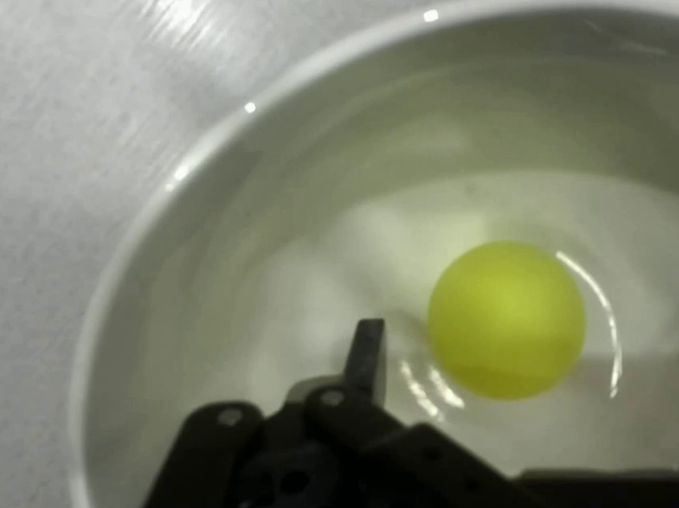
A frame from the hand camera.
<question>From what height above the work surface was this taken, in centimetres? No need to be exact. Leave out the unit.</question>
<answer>17</answer>
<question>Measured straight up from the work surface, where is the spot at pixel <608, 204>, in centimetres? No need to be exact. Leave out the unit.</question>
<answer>2</answer>
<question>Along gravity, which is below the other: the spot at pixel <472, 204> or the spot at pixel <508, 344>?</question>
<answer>spot at pixel <472, 204></answer>
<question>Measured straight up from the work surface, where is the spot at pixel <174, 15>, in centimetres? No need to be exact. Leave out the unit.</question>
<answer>0</answer>
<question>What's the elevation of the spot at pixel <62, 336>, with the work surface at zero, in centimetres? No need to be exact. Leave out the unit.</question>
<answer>0</answer>
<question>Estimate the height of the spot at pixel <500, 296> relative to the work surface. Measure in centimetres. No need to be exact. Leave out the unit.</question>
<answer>3</answer>
